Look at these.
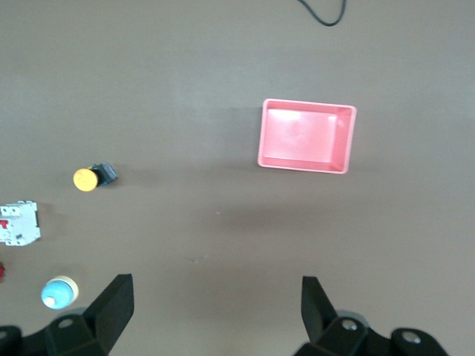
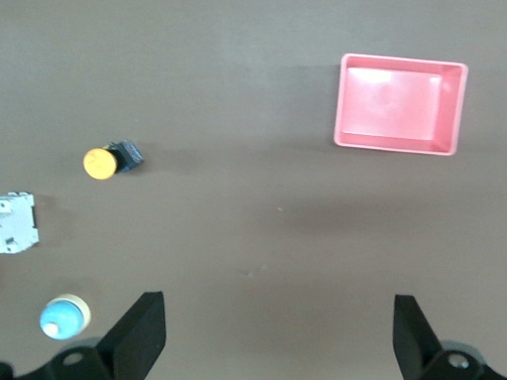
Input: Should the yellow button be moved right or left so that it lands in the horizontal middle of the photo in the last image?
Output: right
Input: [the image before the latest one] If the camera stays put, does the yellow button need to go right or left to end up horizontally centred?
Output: right
